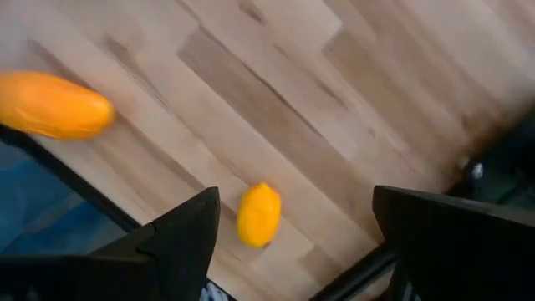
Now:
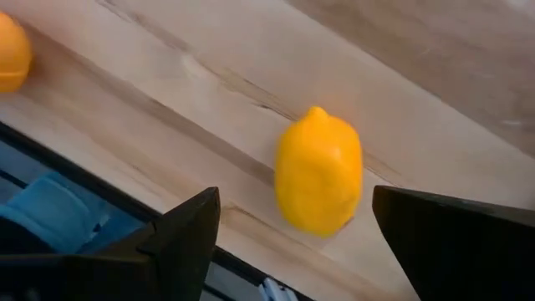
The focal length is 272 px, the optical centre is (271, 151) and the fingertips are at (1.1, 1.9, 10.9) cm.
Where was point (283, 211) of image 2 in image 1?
[240, 232]
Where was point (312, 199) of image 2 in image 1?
[255, 226]
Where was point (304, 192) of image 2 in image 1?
[253, 223]
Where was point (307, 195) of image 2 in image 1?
[254, 224]
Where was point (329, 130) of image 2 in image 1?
[269, 196]
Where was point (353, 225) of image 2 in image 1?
[270, 248]
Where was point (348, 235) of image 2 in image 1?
[267, 254]
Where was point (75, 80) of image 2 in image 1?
[127, 140]
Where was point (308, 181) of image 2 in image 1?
[255, 218]
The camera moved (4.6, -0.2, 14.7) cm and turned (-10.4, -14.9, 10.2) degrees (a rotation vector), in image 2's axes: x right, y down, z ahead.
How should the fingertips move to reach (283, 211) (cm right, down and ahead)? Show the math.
In image 1: (240, 232)
Lens distortion: small
Corrected for the turn = (240, 232) rotated by (10.4, 14.9, -10.2) degrees = (321, 179)
Disparity in x = 321 - 283 = 38 px
Pixels from centre = 321 - 271 = 50 px
Depth = (focal length * move right - pixels from centre * move ahead) / disparity = (272 * 4.6 - 50 * 14.7) / 38 = (1251.2 - 735) / 38 = 516.2 / 38 = 13.6 cm
Right of the camera = (x - centre x) * depth / focal length = (283 - 271) * 13.6 / 272 = 0.6 cm
Down from the camera = (y - centre y) * depth / focal length = (211 - 151) * 13.6 / 272 = 3.0 cm
Offset = (right, down, depth) - fingertips = (0.6, 3.0, 13.6) - (1.1, 1.9, 10.9) = (-0.5, 1.1, 2.7) cm
Would closing now pinch that exact spot? no
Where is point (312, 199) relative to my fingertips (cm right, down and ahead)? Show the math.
In image 1: (255, 226)
Lens distortion: small
Corrected for the turn = (255, 226) rotated by (10.4, 14.9, -10.2) degrees = (335, 171)
Disparity in y = 171 - 199 = -28 px
Pixels from centre = 171 - 151 = 20 px
Depth = (focal length * move down - pixels from centre * move ahead) / disparity = (272 * (-0.2) - 20 * 14.7) / (-28) = (-54.4 - 294) / (-28) = -348.4 / (-28) = 12.4 cm
Right of the camera = (x - centre x) * depth / focal length = (312 - 271) * 12.4 / 272 = 1.9 cm
Down from the camera = (y - centre y) * depth / focal length = (199 - 151) * 12.4 / 272 = 2.2 cm
Offset = (right, down, depth) - fingertips = (1.9, 2.2, 12.4) - (1.1, 1.9, 10.9) = (0.8, 0.3, 1.5) cm
Would closing now pinch that exact spot? maybe
